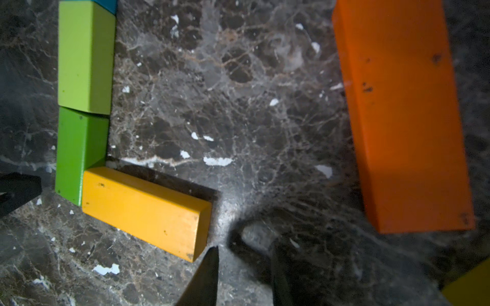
Operator: The yellow block at pixel column 157, row 214 closer than 100 millimeters to the fingertips? Yes or no?
Robot: yes
Operator: Forward gap along the gripper's axis between gripper tips and the orange block at pixel column 390, row 35, in mm? Leave out the unit.
Robot: 10
Operator: Is the orange block at pixel column 390, row 35 located at the right of the gripper, in this picture? Yes or no?
Robot: yes
Operator: Teleop question: on the wrist feed, do I drive up or down to aim at the orange block at pixel column 390, row 35?
Robot: up
